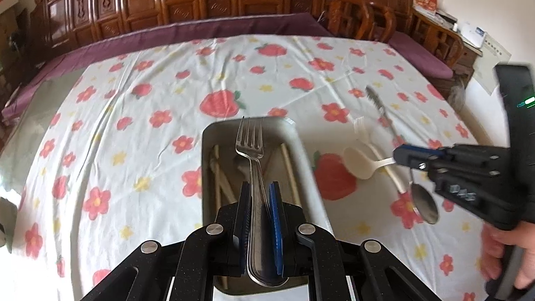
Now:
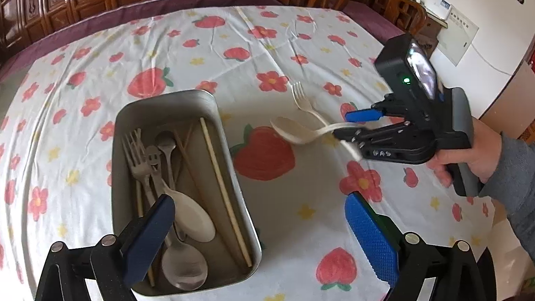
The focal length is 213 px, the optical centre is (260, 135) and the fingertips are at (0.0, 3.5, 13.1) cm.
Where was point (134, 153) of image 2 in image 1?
[214, 169]
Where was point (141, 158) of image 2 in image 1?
[220, 174]
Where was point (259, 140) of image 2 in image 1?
[326, 165]
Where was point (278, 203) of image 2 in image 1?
[342, 220]
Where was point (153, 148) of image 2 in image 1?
[231, 167]
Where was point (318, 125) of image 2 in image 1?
[375, 157]
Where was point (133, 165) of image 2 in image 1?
[213, 180]
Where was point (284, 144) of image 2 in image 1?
[347, 170]
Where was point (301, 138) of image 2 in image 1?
[364, 167]
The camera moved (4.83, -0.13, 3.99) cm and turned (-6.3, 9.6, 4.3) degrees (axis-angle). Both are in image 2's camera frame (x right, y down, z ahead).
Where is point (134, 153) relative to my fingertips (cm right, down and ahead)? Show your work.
Same point in image 1: (214, 169)
Lens distortion: too large to triangulate
Depth ≈ 22.4 cm
Right of the camera ≈ -15.2 cm
Down from the camera ≈ 2.2 cm
From the fingertips = (right, down, depth) - fingertips = (-15.2, 2.2, 22.4) - (0.0, 3.5, 13.1) = (-15.2, -1.3, 9.3) cm
Would closing now pinch that exact spot? no
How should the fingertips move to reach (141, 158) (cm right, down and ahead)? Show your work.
Same point in image 1: (220, 174)
Lens distortion: too large to triangulate
Depth ≈ 22.2 cm
Right of the camera ≈ -14.1 cm
Down from the camera ≈ 2.7 cm
From the fingertips = (right, down, depth) - fingertips = (-14.1, 2.7, 22.2) - (0.0, 3.5, 13.1) = (-14.1, -0.8, 9.1) cm
Would closing now pinch that exact spot? no
